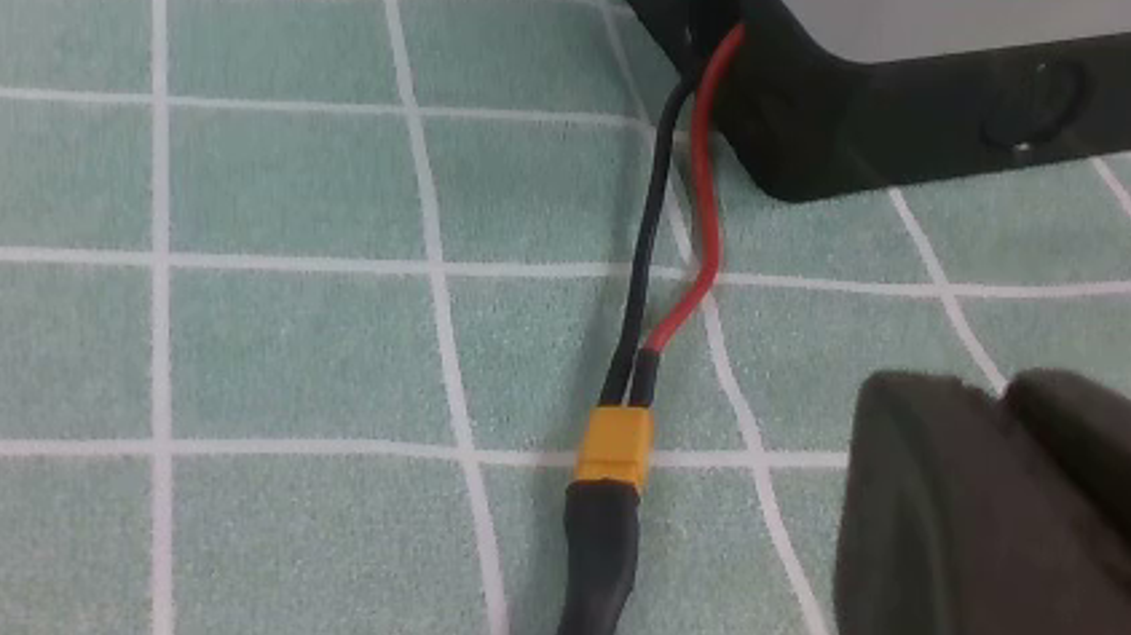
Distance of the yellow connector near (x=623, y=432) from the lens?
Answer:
10.5 in.
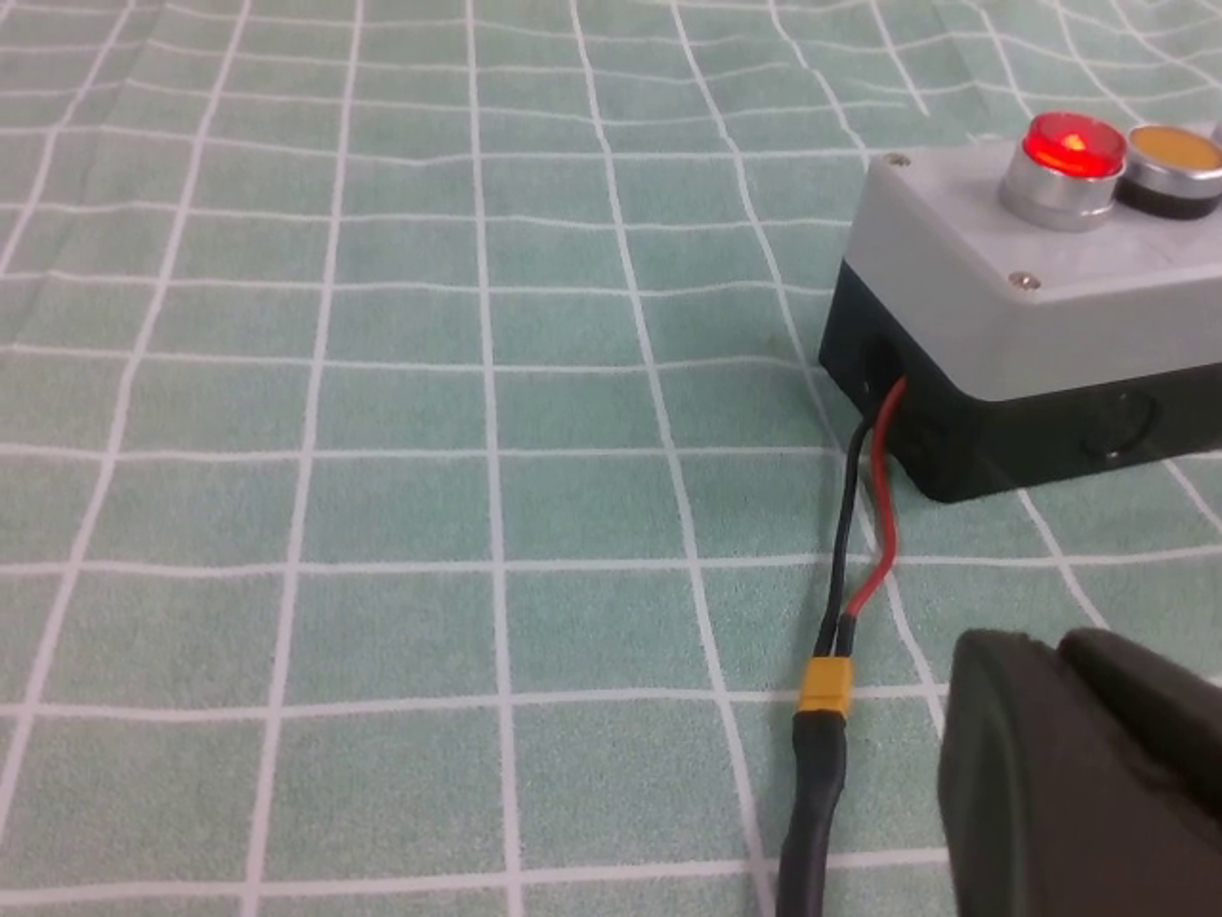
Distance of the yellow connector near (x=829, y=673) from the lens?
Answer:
10.5 in.
